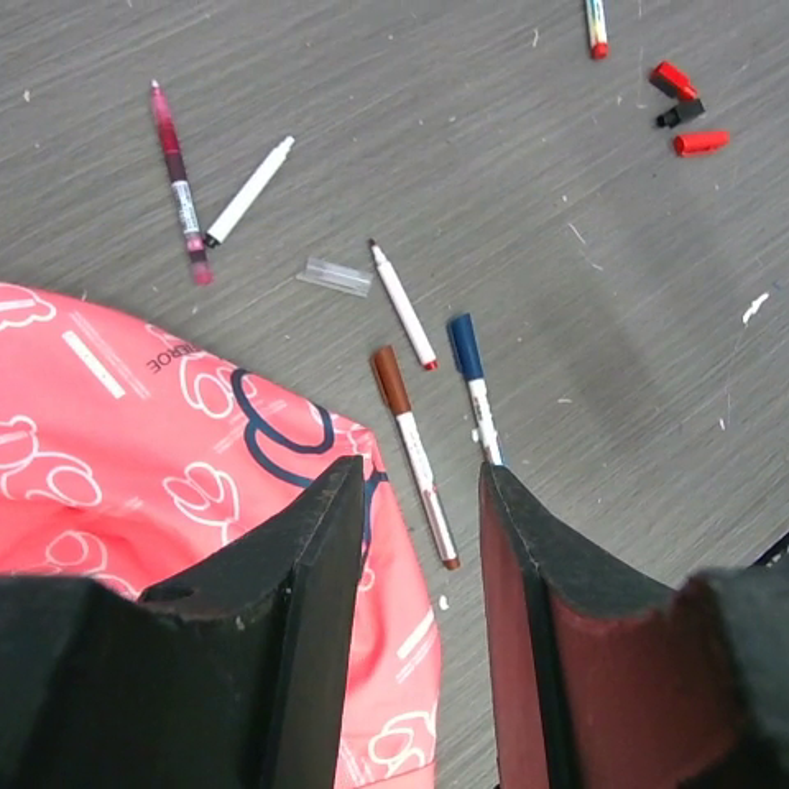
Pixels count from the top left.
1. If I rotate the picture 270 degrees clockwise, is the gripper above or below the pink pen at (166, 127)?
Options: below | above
above
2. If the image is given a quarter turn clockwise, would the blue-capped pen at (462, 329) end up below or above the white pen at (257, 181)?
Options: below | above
below
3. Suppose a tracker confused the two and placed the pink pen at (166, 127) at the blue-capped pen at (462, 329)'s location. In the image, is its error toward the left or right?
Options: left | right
right
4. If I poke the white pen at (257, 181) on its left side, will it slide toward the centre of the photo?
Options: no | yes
yes
